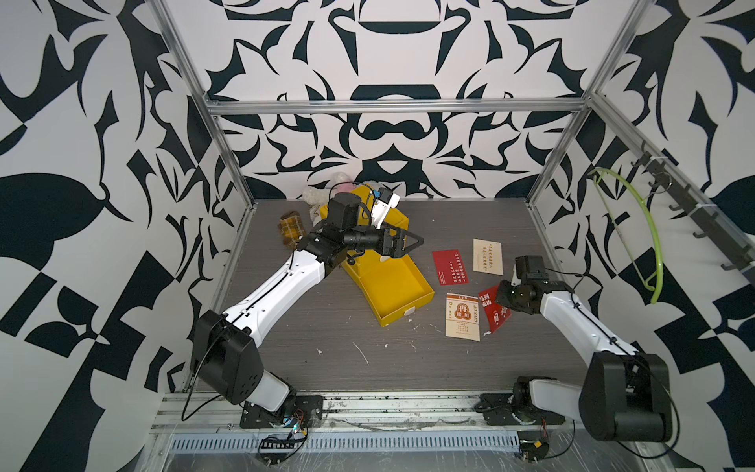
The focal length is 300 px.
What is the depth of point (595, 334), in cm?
48.6
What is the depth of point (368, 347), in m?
0.864
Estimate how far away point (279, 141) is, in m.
1.057
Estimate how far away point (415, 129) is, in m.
1.033
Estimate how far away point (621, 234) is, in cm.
80.1
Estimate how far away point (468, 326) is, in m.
0.895
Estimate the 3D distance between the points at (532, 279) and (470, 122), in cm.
57.8
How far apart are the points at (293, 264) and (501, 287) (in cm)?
56.9
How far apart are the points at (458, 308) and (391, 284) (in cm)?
22.4
